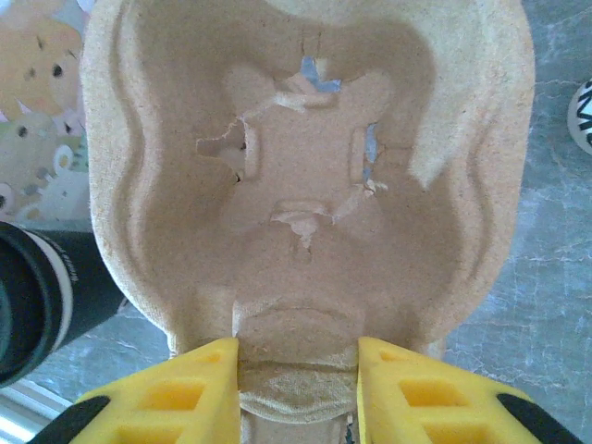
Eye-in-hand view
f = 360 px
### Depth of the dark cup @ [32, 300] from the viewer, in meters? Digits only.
0.178

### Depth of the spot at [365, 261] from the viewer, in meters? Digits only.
0.110

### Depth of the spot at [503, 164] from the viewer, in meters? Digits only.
0.084

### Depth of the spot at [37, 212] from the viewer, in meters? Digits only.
0.235

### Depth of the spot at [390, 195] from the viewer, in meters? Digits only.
0.114

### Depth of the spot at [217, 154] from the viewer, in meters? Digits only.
0.115

